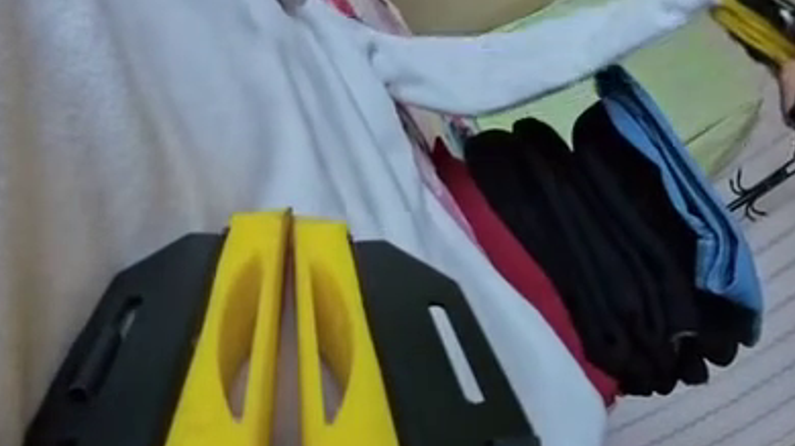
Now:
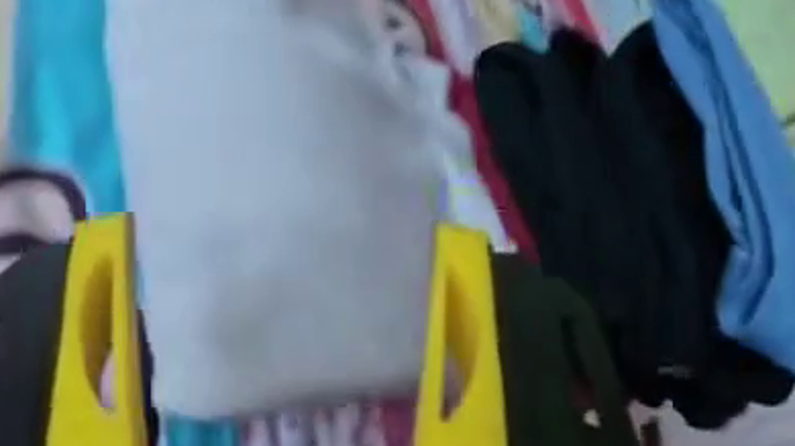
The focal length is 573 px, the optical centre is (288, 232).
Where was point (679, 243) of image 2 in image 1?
[656, 246]
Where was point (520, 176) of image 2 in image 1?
[515, 228]
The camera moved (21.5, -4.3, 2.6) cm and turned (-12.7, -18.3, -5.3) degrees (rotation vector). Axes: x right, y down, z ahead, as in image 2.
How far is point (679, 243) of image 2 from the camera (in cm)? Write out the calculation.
In image 1: (656, 246)
Lens distortion: too large to triangulate
Estimated depth: about 30.3 cm
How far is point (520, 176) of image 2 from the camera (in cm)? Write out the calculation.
In image 1: (515, 228)
Lens distortion: too large to triangulate
Estimated depth: about 41.1 cm
